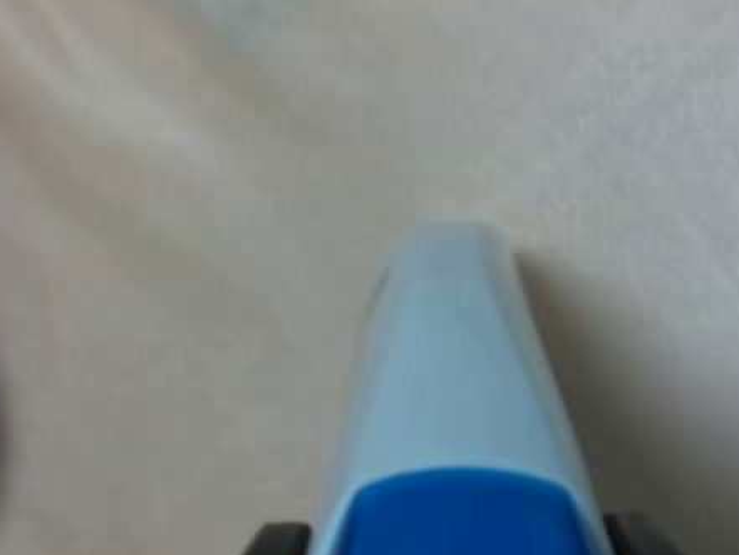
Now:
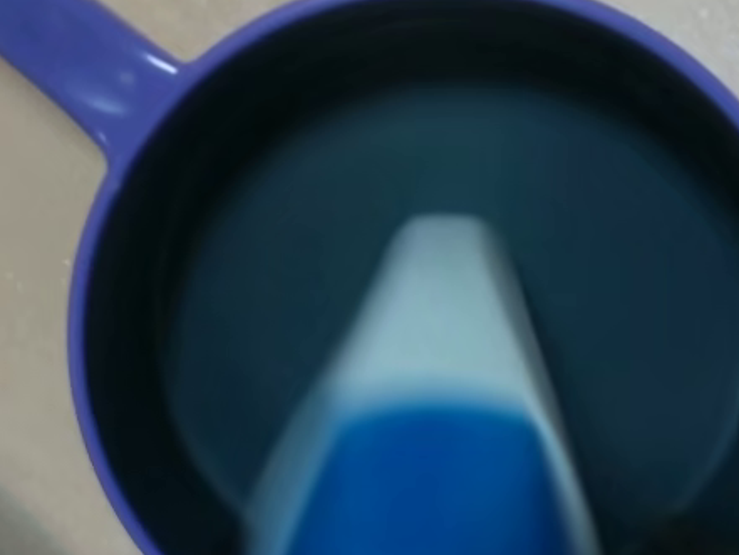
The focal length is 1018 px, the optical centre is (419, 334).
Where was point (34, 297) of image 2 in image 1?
out of view
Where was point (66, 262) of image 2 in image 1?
out of view
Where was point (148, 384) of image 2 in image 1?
out of view
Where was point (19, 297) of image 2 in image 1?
out of view
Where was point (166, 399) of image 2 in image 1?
out of view
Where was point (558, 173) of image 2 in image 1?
out of view
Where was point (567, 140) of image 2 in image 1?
out of view
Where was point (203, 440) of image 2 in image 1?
out of view
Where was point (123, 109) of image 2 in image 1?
out of view
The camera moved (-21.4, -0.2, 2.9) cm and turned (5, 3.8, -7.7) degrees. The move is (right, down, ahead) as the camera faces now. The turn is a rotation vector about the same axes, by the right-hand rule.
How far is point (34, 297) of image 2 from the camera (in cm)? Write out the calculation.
Same point in image 1: out of view, so can't triangulate
Depth ≈ 23.5 cm
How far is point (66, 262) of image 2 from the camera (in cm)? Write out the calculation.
Same point in image 1: out of view, so can't triangulate
Depth ≈ 23.3 cm
